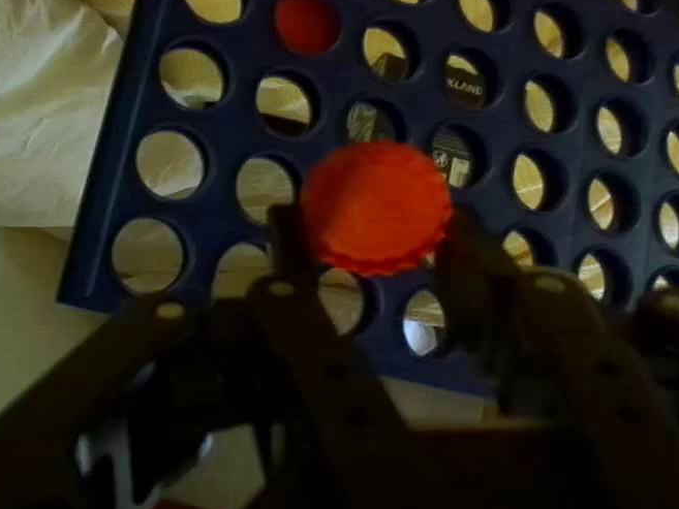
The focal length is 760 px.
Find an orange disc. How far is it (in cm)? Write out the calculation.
Pixel: (375, 204)
Edges: (302, 222), (450, 194)
Apparent size = sqrt((450 - 302)^2 + (222 - 194)^2) = 151 px
Real size: about 3.2 cm
Depth = focal length * real size / apparent size = 760 * 3.2 / 151 = 16.1 cm
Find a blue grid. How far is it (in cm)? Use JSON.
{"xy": [436, 27], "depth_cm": 26.5}
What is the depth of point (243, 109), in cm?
24.2
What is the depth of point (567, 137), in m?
0.275
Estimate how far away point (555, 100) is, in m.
0.285
